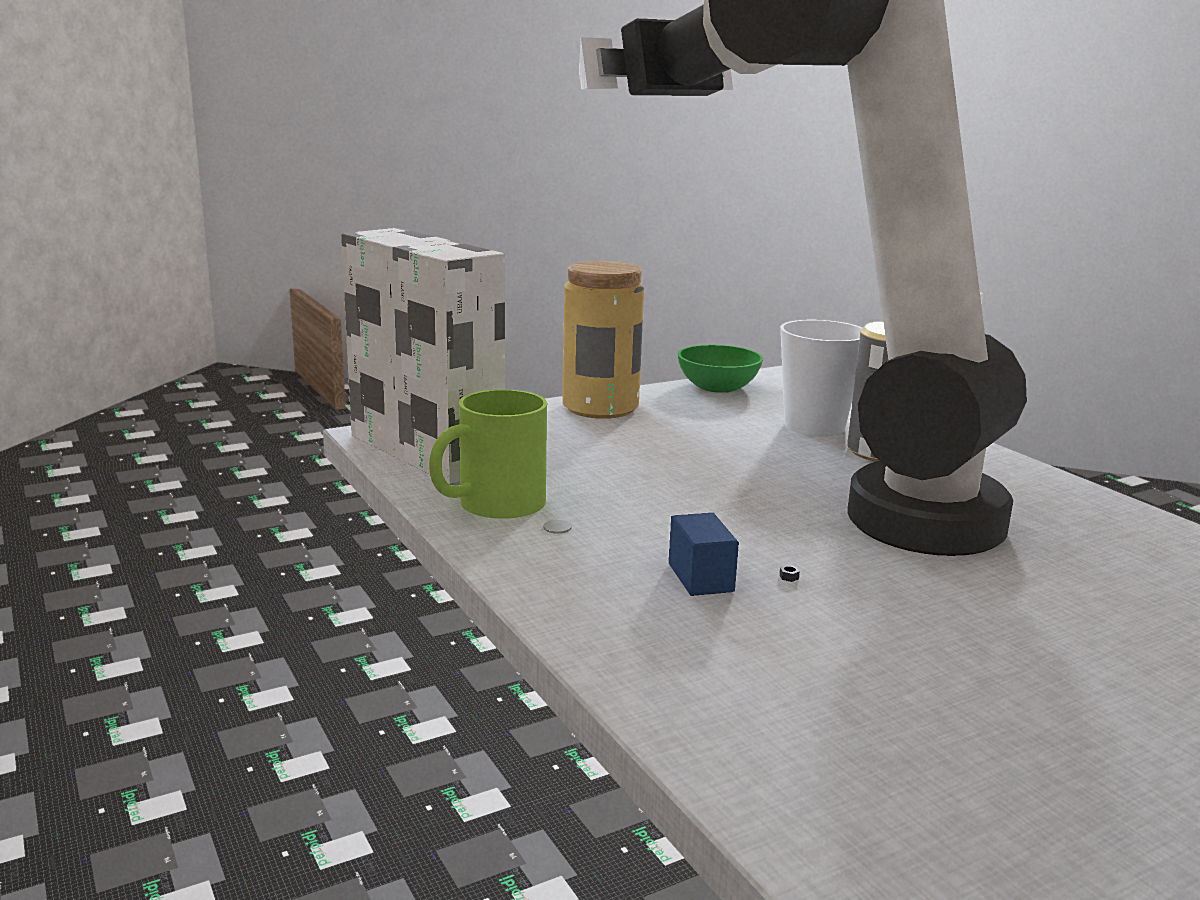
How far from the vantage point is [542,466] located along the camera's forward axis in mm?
884

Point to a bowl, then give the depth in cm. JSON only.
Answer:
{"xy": [719, 374], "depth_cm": 118.4}

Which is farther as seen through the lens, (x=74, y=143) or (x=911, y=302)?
(x=74, y=143)

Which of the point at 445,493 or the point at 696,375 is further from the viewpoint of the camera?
the point at 696,375

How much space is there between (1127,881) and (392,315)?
2.268ft

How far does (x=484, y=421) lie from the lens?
0.849m

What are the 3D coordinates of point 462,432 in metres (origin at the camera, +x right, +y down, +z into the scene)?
(-0.108, -0.014, 0.852)

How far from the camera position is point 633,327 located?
1094mm

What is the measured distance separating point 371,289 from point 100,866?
1281 millimetres

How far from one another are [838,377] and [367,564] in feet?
6.387

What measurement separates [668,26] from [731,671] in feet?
1.695

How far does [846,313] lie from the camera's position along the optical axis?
3652mm

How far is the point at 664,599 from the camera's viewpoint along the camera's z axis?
0.755m

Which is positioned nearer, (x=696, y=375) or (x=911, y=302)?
(x=911, y=302)

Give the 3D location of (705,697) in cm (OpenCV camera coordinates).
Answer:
(6.3, 14.7, 64.2)

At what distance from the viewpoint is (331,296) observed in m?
4.209

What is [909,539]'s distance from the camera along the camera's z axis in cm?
83.4

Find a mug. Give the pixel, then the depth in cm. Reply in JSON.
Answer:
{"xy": [497, 454], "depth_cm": 85.6}

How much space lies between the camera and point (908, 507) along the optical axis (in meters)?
0.833
